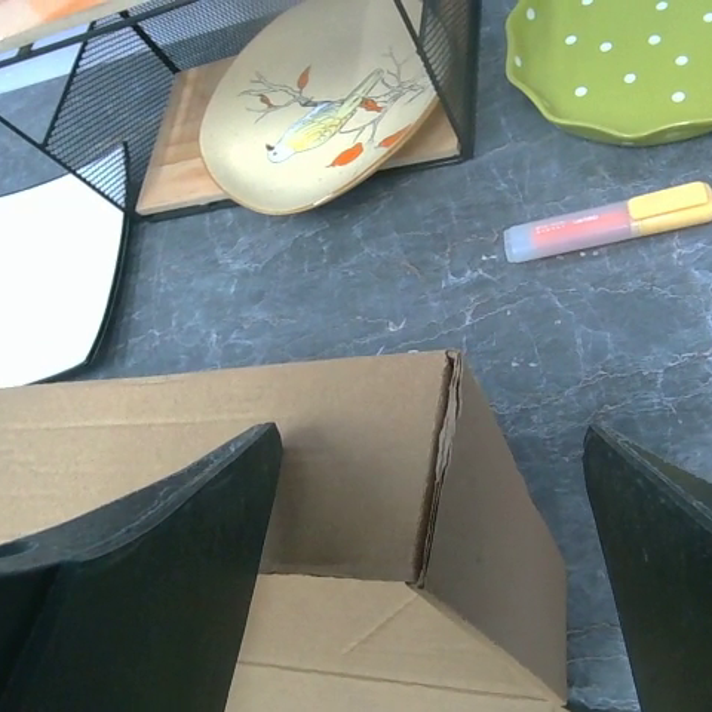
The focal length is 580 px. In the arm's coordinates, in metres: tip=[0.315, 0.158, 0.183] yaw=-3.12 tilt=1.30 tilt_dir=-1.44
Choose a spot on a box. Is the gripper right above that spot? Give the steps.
Box: at (450, 559)
Spot straight below the gripper: (431, 438)
Error right in the picture ≈ 0.004 m
Error up in the picture ≈ -0.029 m
Picture right, in the arm's axes = (cos(yaw), sin(yaw)) = (cos(-3.12), sin(-3.12)) = (-1.000, -0.022)
Picture up, in the arm's axes = (-sin(yaw), cos(yaw)) = (0.022, -1.000)
Move = error right * picture right + error up * picture up = 0.004 * (-1.000, -0.022) + (-0.029) * (0.022, -1.000) = (-0.005, 0.029) m
New position = tip + move = (0.315, 0.158) + (-0.005, 0.029) = (0.310, 0.187) m
Distance to move = sqrt((-0.005)^2 + 0.029^2) = 0.029 m
Lined up (within 0.02 m)? 0.029 >= 0.02, so no
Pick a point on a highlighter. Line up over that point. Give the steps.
Highlighter: at (684, 206)
Spot straight below the gripper: (431, 438)
Error right in the picture ≈ 0.089 m
Error up in the picture ≈ 0.158 m
Picture right, in the arm's axes = (cos(yaw), sin(yaw)) = (cos(-3.12), sin(-3.12)) = (-1.000, -0.022)
Picture up, in the arm's axes = (-sin(yaw), cos(yaw)) = (0.022, -1.000)
Move = error right * picture right + error up * picture up = 0.089 * (-1.000, -0.022) + 0.158 * (0.022, -1.000) = (-0.086, -0.160) m
New position = tip + move = (0.315, 0.158) + (-0.086, -0.160) = (0.229, -0.002) m
Distance to move = sqrt((-0.086)^2 + (-0.160)^2) = 0.182 m
Lined up before moving (within 0.02 m)? 0.182 >= 0.02, so no
